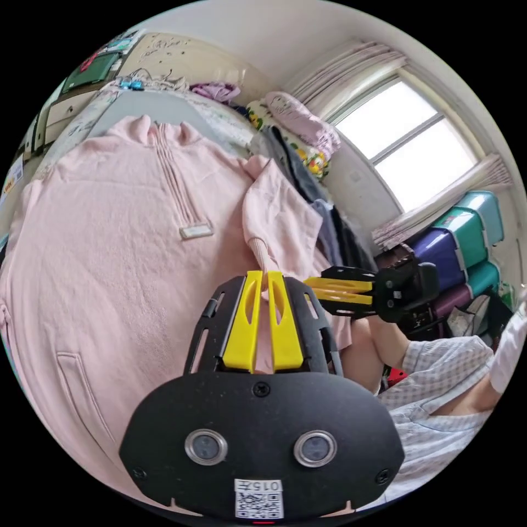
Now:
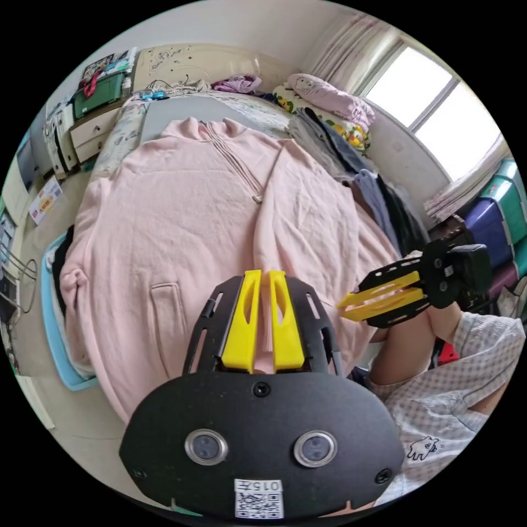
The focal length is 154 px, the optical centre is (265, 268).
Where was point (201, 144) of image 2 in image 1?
[144, 150]
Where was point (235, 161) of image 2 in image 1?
[172, 176]
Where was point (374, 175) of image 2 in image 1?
[328, 207]
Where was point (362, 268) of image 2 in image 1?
hidden
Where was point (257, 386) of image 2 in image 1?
on the gripper
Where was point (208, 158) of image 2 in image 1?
[143, 169]
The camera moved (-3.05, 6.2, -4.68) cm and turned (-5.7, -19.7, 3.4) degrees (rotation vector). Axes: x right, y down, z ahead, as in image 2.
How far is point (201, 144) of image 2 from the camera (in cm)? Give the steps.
Match in image 1: (144, 150)
Lens distortion: too large to triangulate
Depth ~ 31.7 cm
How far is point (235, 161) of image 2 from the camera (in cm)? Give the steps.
Match in image 1: (172, 176)
Lens distortion: too large to triangulate
Depth ~ 31.7 cm
